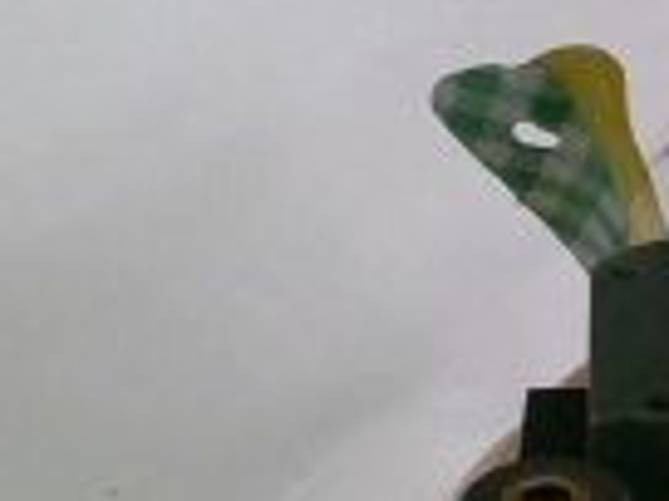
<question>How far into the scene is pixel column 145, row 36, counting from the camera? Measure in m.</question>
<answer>0.368 m</answer>
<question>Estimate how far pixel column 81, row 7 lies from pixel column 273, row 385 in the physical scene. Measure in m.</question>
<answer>0.138 m</answer>
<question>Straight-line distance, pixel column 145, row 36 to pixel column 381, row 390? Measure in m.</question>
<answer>0.137 m</answer>
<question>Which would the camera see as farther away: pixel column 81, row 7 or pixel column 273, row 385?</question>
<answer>Pixel column 81, row 7</answer>
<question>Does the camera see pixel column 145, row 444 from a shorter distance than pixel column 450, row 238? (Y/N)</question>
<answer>Y</answer>
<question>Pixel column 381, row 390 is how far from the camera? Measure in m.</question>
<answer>0.323 m</answer>
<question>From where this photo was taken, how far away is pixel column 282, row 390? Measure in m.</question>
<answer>0.316 m</answer>
